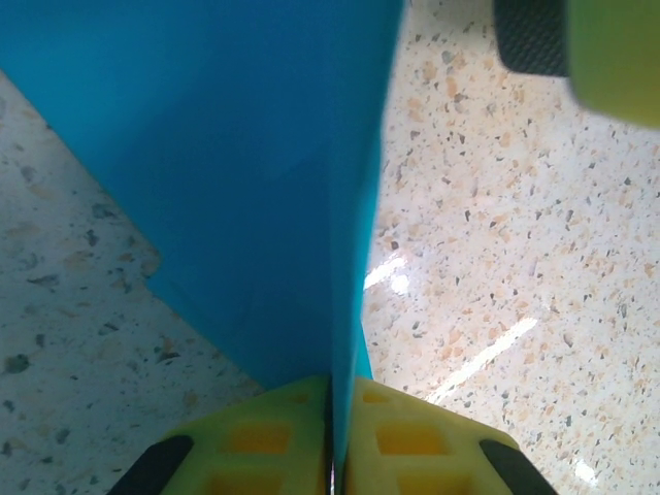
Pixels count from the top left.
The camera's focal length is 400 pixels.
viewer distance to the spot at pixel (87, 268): 71 millimeters.
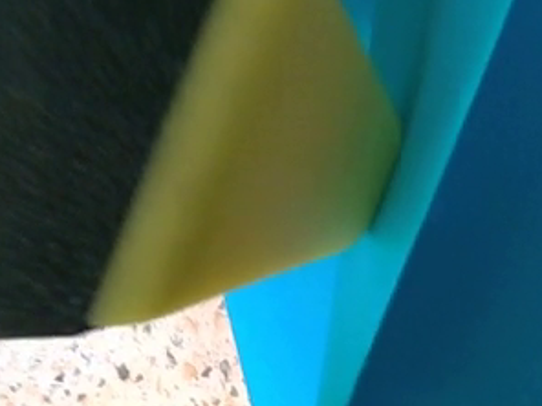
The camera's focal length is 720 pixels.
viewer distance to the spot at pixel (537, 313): 91 millimeters.
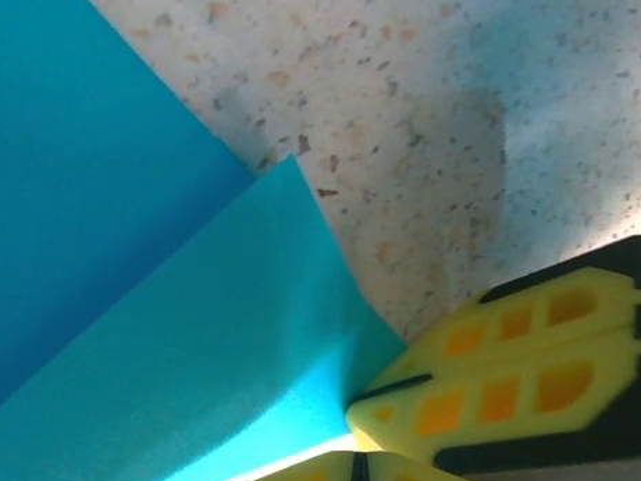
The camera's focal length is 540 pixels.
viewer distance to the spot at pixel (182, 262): 86 millimeters.
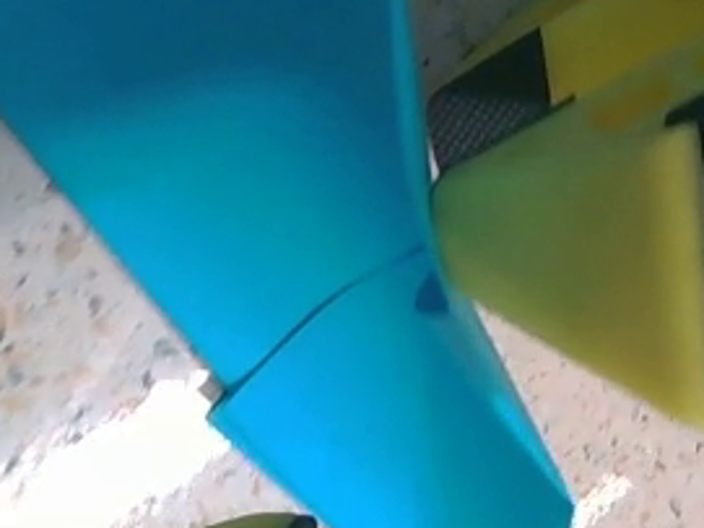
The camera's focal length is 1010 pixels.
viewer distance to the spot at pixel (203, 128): 144 millimeters.
